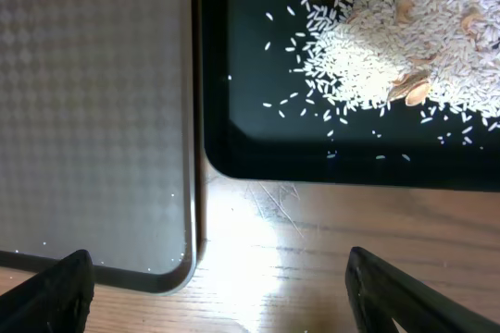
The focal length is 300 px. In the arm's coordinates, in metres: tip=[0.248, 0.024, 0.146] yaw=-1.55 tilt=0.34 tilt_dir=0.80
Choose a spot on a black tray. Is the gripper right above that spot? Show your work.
Black tray: pixel (263, 146)
Where the gripper would land: (255, 184)
Error right in the picture ≈ 0.001 m
Error up in the picture ≈ 0.022 m
Picture right, in the arm's axes = (cos(yaw), sin(yaw)) = (cos(-1.55), sin(-1.55)) = (0.021, -1.000)
Picture up, in the arm's axes = (-sin(yaw), cos(yaw)) = (1.000, 0.021)
Move = error right · picture right + error up · picture up = 0.001 · (0.021, -1.000) + 0.022 · (1.000, 0.021) = (0.022, -0.001) m
New position = tip + move = (0.248, 0.024) + (0.022, -0.001) = (0.270, 0.023) m
Length of the move = √(0.022² + (-0.001)²) = 0.022 m
Lined up (within 0.02 m)? 0.022 ≥ 0.02, so no
